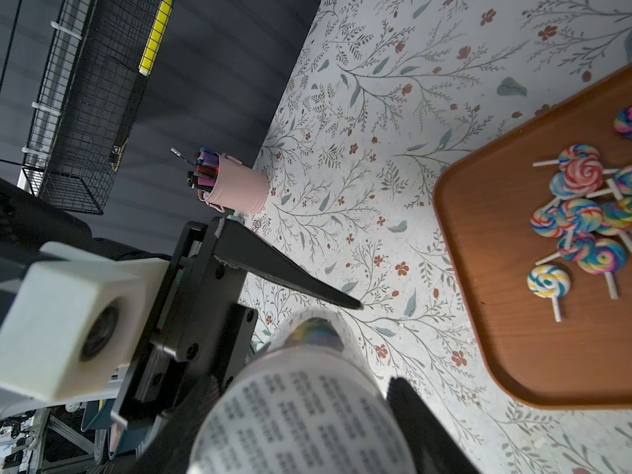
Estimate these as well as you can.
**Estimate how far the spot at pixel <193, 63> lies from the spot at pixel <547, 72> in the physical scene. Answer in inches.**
~23.0 in

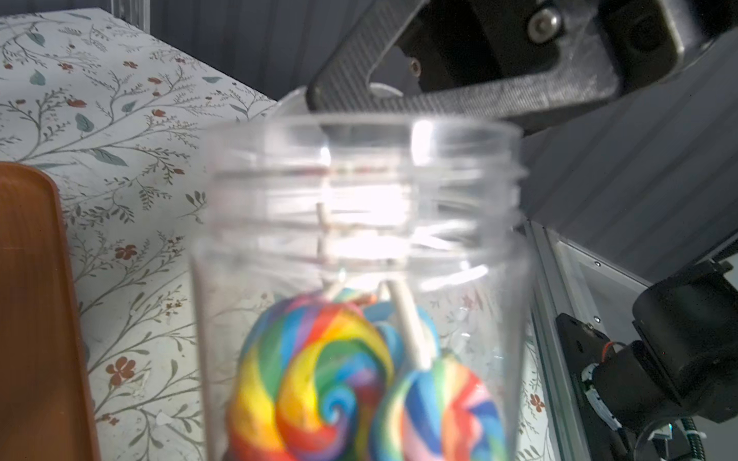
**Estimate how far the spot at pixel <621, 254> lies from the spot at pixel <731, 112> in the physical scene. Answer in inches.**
~9.0 in

